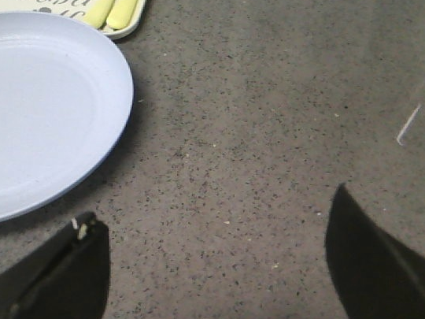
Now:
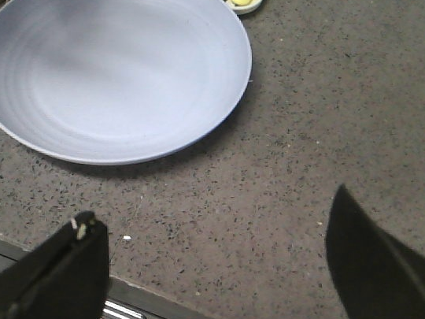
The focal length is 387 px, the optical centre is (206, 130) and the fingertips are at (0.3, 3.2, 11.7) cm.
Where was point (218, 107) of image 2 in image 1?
[108, 135]
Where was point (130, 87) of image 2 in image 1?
[12, 135]
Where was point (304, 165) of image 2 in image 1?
[205, 171]
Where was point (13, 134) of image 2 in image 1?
out of view
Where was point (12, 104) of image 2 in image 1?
out of view
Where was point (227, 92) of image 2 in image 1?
[115, 117]
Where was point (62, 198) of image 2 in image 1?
out of view
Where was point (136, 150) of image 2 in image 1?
[30, 198]
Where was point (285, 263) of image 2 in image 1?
[200, 271]
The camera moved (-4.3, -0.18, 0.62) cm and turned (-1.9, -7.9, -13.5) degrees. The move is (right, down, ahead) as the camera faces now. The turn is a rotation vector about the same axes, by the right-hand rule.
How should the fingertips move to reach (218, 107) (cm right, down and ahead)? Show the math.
In image 1: (108, 135)
Lens distortion: small
With the camera's turn undone = (108, 135) rotated by (1.9, 7.9, 13.5) degrees = (166, 106)
Shift in x = 166 − 218 = -52 px
Pixels from centre = 166 − 206 = -40 px
Depth = (focal length × move right − pixels from centre × move ahead) ÷ shift = (387 × (-4.3) − (-40) × 0.62) ÷ (-52) = (-1664.1 − (-24.8)) ÷ (-52) = -1639.3 ÷ (-52) = 31.5 cm
Right of the camera = (x − centre x) × depth ÷ focal length = (218 − 206) × 31.5 ÷ 387 = 1.0 cm
Down from the camera = (y − centre y) × depth ÷ focal length = (107 − 130) × 31.5 ÷ 387 = -1.9 cm
From the fingertips = (right, down, depth) − fingertips = (1.0, -1.9, 31.5) − (0.3, 3.2, 11.7) = (0.7, -5.1, 19.8) cm
Would the fingertips close on that exact spot? no
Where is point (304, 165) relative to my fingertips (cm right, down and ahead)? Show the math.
In image 1: (205, 171)
Lens distortion: small
With the camera's turn undone = (205, 171) rotated by (1.9, 7.9, 13.5) degrees = (250, 163)
Shift in x = 250 − 304 = -54 px
Pixels from centre = 250 − 206 = 44 px
Depth = (focal length × move right − pixels from centre × move ahead) ÷ shift = (387 × (-4.3) − 44 × 0.62) ÷ (-54) = (-1664.1 − 27.28) ÷ (-54) = -1691.38 ÷ (-54) = 31.3 cm
Right of the camera = (x − centre x) × depth ÷ focal length = (304 − 206) × 31.3 ÷ 387 = 7.9 cm
Down from the camera = (y − centre y) × depth ÷ focal length = (165 − 130) × 31.3 ÷ 387 = 2.8 cm
From the fingertips = (right, down, depth) − fingertips = (7.9, 2.8, 31.3) − (0.3, 3.2, 11.7) = (7.6, -0.4, 19.6) cm
Would the fingertips close on that exact spot? no
